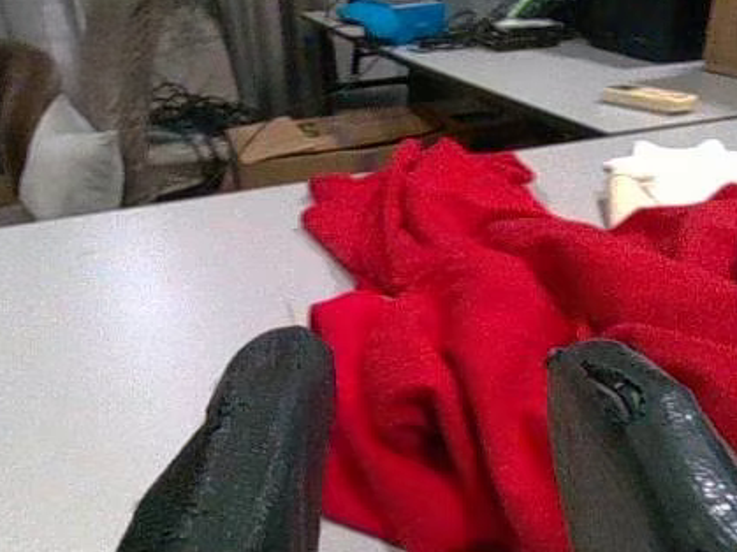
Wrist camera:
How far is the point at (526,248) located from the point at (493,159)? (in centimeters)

around 29.8 cm

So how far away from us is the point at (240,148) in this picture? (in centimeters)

around 144.2 cm

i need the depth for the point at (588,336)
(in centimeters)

around 30.9 cm

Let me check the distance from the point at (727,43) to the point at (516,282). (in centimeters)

around 87.9 cm

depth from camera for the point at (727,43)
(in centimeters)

around 103.6 cm

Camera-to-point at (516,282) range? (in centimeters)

around 35.5 cm

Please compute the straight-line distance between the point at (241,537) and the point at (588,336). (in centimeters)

around 27.0 cm

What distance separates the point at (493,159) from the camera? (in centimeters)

around 66.2 cm

